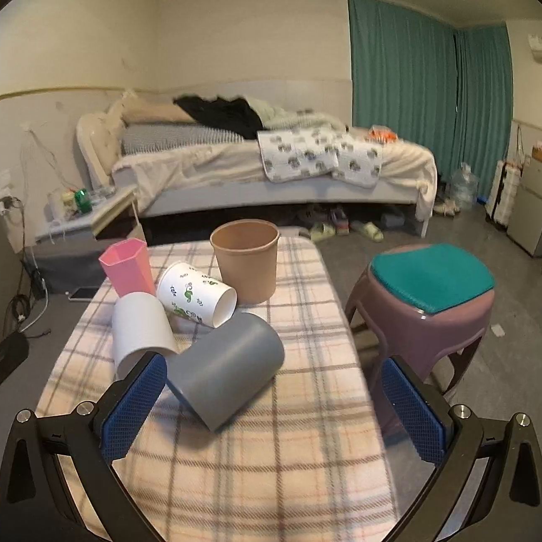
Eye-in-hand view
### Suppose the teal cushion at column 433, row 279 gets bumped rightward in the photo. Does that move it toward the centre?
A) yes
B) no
B

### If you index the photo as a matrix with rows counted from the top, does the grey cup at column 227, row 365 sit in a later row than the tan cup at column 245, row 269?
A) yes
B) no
A

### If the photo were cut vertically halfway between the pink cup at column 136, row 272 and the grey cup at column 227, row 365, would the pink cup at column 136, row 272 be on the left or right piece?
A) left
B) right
A

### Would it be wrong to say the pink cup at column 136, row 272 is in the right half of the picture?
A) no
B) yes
B

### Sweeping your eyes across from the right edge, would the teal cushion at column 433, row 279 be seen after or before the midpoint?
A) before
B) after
A

